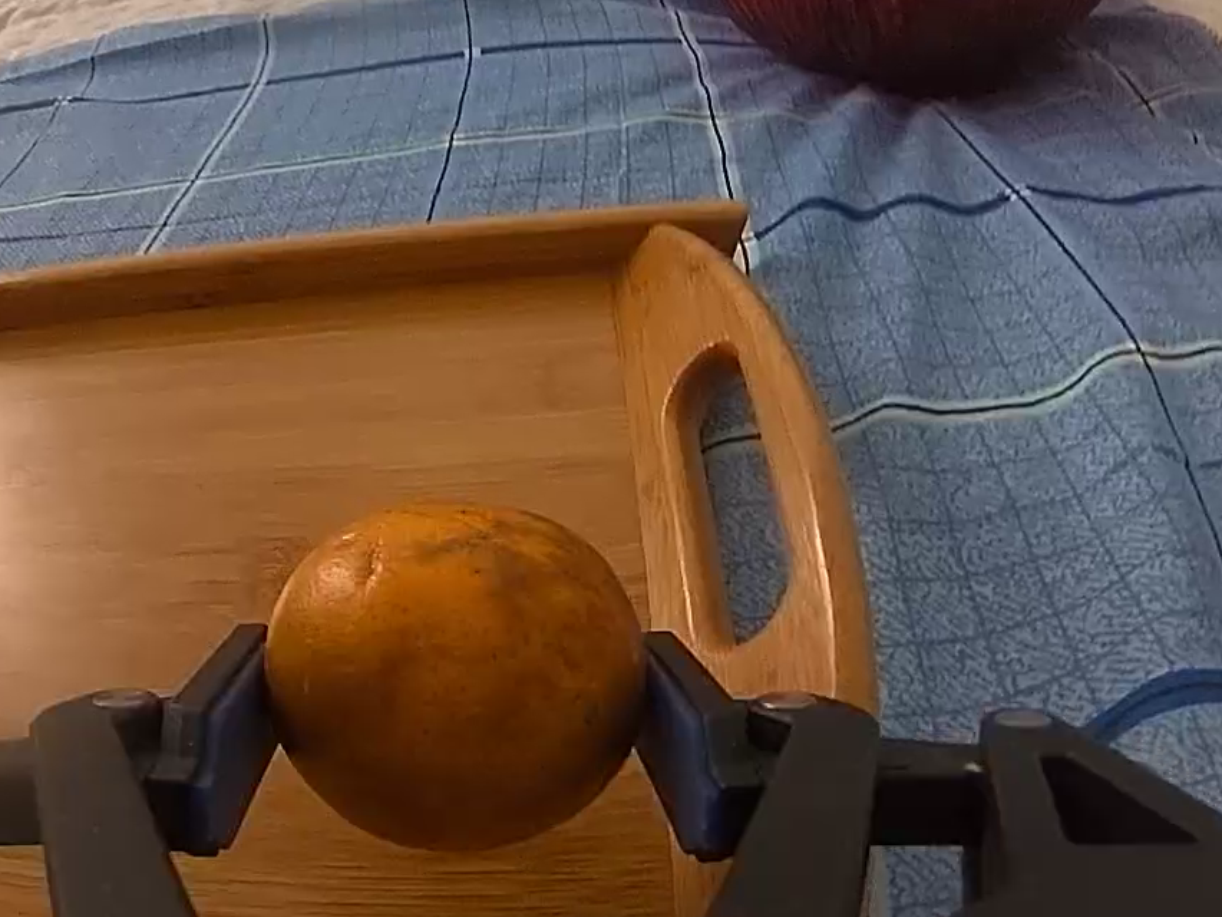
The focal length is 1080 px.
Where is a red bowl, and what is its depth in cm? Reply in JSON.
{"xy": [911, 22], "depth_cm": 39.9}
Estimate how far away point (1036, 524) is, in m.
0.217
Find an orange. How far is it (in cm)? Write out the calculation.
Position in the image: (456, 656)
Opposite edges: (266, 677), (643, 677)
Size in pixels = 643 - 266 = 377 px
True size: about 4.4 cm
Distance from the camera = focal length * true size / size in pixels = 1080 * 4.4 / 377 = 12.6 cm
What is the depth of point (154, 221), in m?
0.412
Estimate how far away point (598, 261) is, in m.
0.317
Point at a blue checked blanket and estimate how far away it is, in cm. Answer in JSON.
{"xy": [1205, 462], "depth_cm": 21.3}
